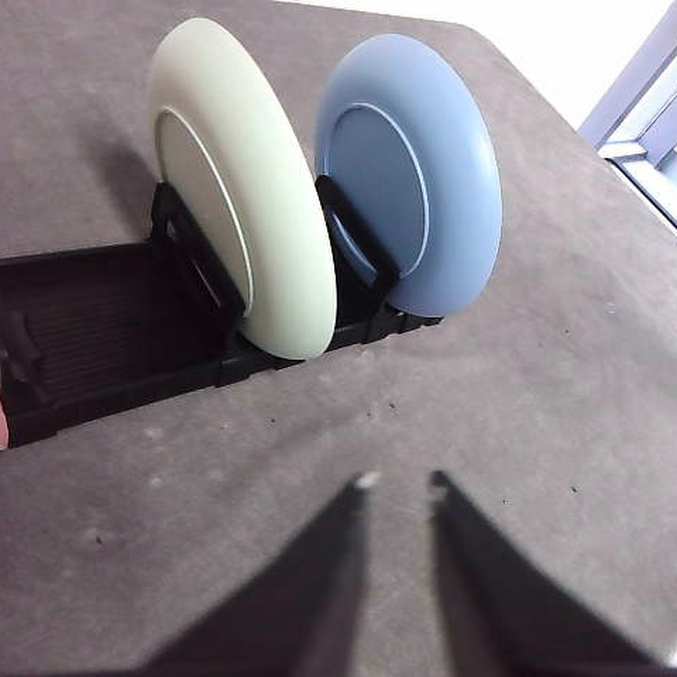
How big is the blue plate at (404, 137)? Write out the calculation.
Physical size ≈ 18.1 cm
Edge pixels: (351, 53), (480, 291)
Size in the image = √((480 - 351)² + (291 - 53)²) = 271 px
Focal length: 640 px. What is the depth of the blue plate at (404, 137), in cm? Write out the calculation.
Depth = focal length · physical size / size in the image = 640 · 18.1 / 271 = 42.7 cm
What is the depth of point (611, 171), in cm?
98.3
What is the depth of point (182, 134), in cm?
33.7
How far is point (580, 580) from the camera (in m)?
0.47
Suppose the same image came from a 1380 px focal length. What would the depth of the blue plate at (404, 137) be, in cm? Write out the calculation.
Depth = focal length · physical size / size in the image = 1380 · 18.1 / 271 = 92.2 cm
